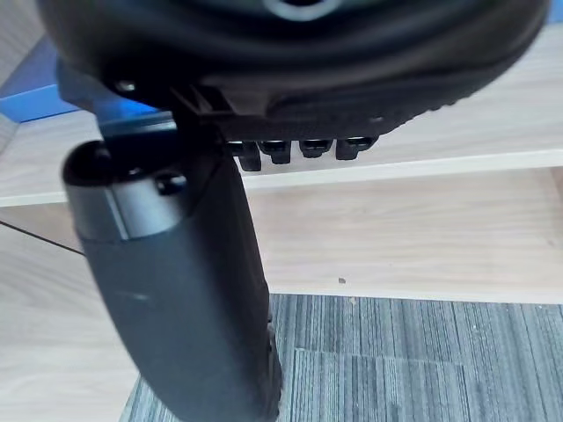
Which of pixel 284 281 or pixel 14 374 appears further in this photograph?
pixel 284 281

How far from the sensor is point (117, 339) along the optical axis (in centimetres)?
51.2

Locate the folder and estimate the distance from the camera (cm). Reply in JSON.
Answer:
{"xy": [35, 91], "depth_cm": 29.4}

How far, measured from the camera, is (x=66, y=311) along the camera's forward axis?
417 mm

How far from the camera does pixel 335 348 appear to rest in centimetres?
54.3

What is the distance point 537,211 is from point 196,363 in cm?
65.8

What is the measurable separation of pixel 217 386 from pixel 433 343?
1.867 ft

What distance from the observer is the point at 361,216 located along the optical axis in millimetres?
587

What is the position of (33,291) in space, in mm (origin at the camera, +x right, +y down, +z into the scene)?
(-360, 109, 372)

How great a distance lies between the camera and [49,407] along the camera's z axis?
407 millimetres

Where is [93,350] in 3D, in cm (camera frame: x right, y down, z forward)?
(-34.4, 24.2, 46.8)

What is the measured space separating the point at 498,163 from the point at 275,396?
0.604 feet

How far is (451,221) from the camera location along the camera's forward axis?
0.531 metres

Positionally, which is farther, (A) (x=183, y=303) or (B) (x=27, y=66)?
(B) (x=27, y=66)

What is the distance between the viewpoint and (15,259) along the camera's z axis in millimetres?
347

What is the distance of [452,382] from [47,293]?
0.682m

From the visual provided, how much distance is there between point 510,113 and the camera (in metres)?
0.175

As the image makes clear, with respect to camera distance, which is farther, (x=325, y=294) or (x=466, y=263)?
(x=325, y=294)
